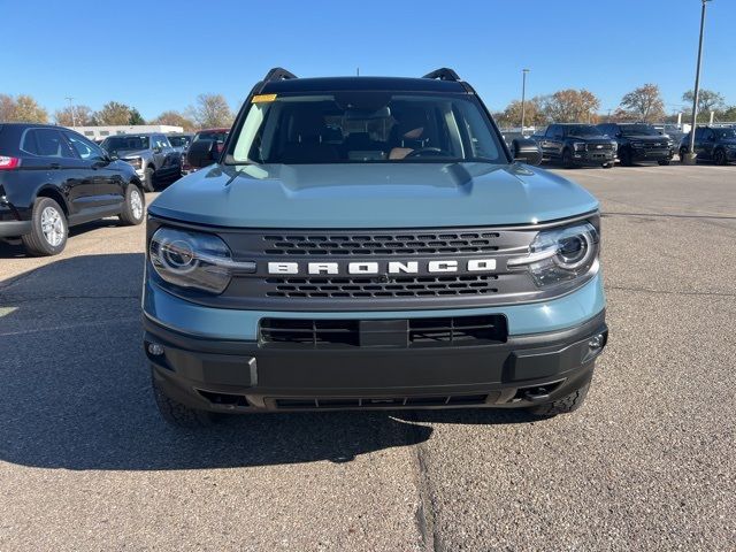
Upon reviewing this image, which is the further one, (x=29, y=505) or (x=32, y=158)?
(x=32, y=158)

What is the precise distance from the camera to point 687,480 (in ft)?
8.61

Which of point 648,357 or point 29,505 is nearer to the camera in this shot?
point 29,505

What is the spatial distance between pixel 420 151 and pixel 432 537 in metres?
2.27

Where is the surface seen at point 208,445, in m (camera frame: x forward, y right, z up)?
(2.96, -0.80, -0.85)

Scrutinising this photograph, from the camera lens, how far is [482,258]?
225 centimetres

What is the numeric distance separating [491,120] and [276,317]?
7.66ft

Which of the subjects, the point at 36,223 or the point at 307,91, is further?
the point at 36,223

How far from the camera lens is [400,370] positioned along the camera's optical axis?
88.7 inches

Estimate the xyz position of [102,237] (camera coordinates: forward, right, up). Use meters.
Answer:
(9.12, -4.11, 0.60)

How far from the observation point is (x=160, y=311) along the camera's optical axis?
237cm

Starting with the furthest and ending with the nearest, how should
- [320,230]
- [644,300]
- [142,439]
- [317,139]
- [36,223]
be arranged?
[36,223] → [644,300] → [317,139] → [142,439] → [320,230]

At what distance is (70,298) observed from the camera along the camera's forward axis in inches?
219

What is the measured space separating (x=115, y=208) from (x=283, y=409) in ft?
26.6

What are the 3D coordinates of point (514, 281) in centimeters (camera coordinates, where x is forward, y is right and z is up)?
(231, 58, -2)

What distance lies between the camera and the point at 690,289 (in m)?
5.73

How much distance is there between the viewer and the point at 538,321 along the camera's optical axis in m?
2.30

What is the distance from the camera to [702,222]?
387 inches

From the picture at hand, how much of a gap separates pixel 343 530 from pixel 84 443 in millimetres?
1507

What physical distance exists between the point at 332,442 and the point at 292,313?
41.4 inches

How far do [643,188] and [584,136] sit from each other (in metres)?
8.38

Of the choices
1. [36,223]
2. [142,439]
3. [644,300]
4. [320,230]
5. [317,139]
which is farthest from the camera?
[36,223]

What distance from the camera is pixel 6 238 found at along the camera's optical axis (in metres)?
7.12
